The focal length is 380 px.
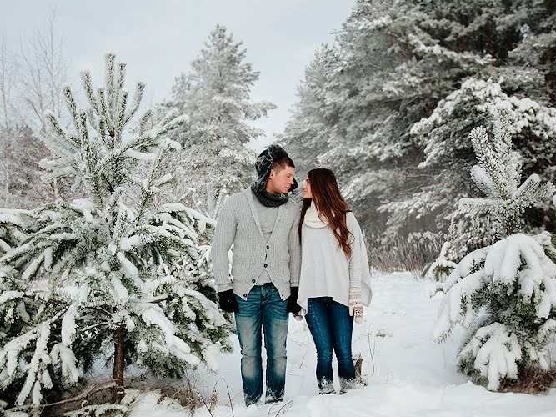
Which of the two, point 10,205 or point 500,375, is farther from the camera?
point 10,205

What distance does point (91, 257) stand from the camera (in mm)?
2847

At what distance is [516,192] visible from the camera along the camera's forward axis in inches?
121

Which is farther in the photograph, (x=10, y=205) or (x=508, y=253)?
(x=10, y=205)

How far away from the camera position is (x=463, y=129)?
10.6 meters

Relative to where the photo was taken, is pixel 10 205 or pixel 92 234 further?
pixel 10 205

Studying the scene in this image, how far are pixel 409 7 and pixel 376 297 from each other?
35.8ft

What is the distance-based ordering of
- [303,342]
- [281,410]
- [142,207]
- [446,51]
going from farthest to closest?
[446,51] → [303,342] → [142,207] → [281,410]

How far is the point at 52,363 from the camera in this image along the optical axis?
2.56 meters

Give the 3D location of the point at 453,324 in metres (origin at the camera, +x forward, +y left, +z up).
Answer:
(2.82, -1.33, -0.87)

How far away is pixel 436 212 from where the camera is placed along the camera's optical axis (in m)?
15.1

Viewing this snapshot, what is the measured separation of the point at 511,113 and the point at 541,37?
3150 millimetres

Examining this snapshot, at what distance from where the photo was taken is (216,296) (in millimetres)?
3250

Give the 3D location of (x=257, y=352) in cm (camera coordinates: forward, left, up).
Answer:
(299, 16, -114)

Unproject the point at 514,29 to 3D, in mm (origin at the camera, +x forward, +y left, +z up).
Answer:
(12670, -7877, 5936)

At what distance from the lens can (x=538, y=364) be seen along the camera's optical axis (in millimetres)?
2673

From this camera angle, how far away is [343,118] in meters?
18.1

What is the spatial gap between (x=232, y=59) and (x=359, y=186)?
11.1 metres

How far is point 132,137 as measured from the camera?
3084 mm

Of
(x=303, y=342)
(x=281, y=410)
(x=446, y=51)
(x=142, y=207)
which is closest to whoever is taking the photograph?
(x=281, y=410)

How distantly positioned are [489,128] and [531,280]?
8482mm

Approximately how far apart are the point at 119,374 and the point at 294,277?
1.56m

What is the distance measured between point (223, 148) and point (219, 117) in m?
1.80
